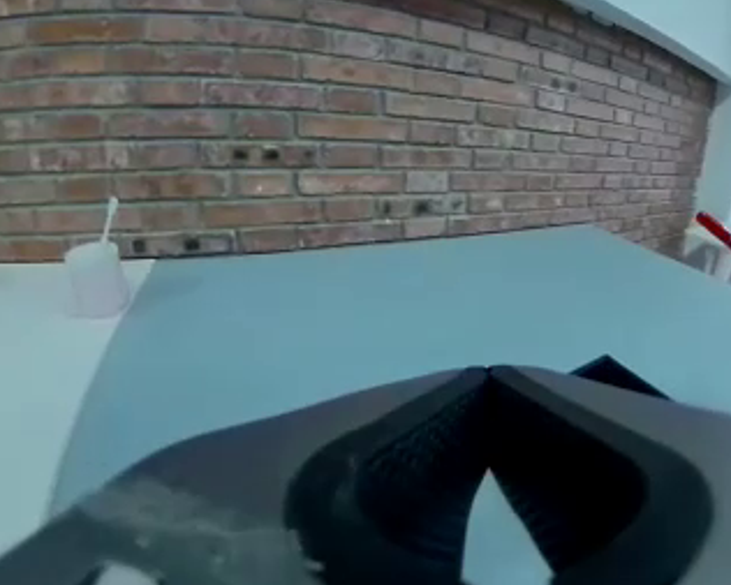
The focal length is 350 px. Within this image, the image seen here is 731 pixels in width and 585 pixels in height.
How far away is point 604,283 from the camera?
0.592m

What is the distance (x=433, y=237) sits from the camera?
2.631 feet

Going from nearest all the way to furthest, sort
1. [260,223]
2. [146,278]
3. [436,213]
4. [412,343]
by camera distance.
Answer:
1. [412,343]
2. [146,278]
3. [260,223]
4. [436,213]

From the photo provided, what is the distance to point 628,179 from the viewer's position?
2.890ft

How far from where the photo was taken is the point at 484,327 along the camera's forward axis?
50.5cm

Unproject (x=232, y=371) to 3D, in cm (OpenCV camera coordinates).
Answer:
(-15.6, 9.5, 43.4)

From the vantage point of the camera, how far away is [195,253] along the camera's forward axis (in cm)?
68.1

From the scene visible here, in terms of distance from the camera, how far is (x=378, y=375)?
1.421 feet

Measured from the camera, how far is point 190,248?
0.676m

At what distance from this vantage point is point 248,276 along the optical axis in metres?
0.622

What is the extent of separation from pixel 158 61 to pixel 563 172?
958mm

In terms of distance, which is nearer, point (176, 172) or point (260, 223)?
point (176, 172)

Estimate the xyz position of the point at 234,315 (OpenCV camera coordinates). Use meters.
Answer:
(-0.187, 0.037, 0.527)

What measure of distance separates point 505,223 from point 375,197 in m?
0.357

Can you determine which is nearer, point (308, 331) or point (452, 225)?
point (308, 331)

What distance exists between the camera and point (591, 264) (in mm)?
662

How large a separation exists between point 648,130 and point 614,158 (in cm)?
20.8

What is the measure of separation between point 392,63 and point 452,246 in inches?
16.11

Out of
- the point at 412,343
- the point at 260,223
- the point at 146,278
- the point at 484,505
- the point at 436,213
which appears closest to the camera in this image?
the point at 484,505

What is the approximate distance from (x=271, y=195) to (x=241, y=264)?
0.458 ft

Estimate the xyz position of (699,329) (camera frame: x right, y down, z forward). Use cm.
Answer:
(54.2, 10.4, 43.2)

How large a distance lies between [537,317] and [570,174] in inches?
21.59

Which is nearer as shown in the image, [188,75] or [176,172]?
[188,75]
